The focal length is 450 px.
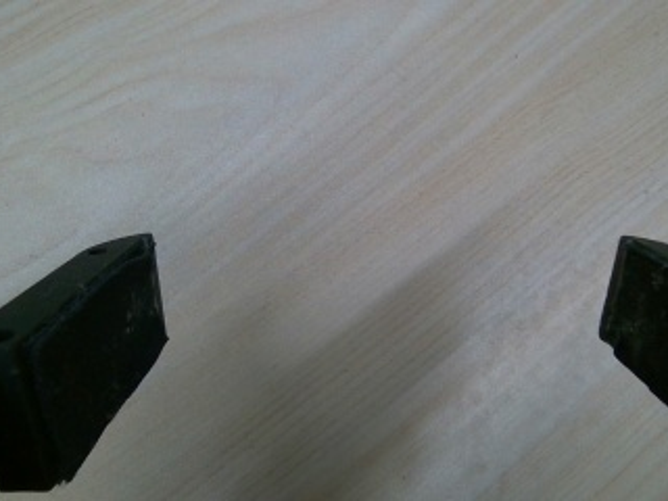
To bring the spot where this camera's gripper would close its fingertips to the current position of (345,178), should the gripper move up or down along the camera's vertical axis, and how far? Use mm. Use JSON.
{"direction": "up", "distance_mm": 25}

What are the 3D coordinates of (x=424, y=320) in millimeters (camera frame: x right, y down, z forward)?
(28, 21, 138)

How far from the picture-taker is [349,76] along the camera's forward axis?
0.15 meters

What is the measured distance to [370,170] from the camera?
0.14 metres

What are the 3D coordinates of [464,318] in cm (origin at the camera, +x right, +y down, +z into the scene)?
(4.0, 2.1, 13.9)

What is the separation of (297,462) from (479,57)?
0.14m

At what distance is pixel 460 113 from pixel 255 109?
67 millimetres

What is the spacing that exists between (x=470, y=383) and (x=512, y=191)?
6.3 centimetres

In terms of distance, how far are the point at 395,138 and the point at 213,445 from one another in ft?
0.35

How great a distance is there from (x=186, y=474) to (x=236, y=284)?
5.4 cm

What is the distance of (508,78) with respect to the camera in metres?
0.15

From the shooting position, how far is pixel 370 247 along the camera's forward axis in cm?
13.9

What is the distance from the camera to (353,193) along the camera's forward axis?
14.2 centimetres

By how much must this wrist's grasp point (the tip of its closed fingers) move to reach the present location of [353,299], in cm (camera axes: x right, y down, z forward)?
(-0.8, 1.3, 2.5)

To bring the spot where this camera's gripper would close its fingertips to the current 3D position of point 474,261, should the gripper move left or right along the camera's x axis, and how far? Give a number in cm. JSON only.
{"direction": "right", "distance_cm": 3.1}

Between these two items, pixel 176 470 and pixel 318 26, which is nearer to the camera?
pixel 176 470

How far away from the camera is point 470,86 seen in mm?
151

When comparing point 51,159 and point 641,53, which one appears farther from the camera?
point 641,53

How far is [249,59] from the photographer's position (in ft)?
0.48

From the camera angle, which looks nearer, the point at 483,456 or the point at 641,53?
the point at 483,456

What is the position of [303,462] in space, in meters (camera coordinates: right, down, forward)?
(-0.008, 0.060, 0.128)

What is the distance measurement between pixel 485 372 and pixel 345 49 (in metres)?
0.11

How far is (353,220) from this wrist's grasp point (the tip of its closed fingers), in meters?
0.03

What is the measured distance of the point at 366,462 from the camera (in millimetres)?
130

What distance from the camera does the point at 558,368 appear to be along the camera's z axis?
0.456 ft
